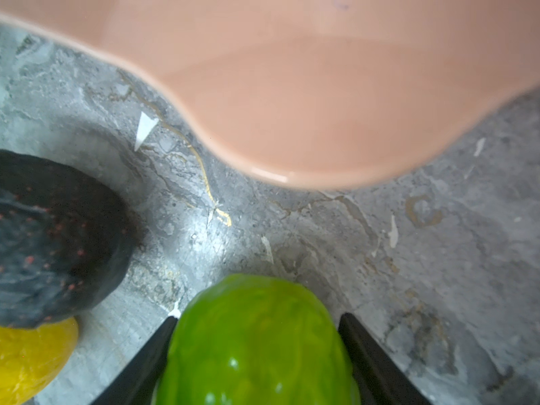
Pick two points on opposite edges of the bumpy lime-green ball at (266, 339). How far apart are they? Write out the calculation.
True size: about 5.8 cm
Edges: (171, 339), (341, 339)
Size in pixels = 341 - 171 = 170 px
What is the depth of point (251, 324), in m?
0.07
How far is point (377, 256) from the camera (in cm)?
9.8
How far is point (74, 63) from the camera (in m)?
0.12
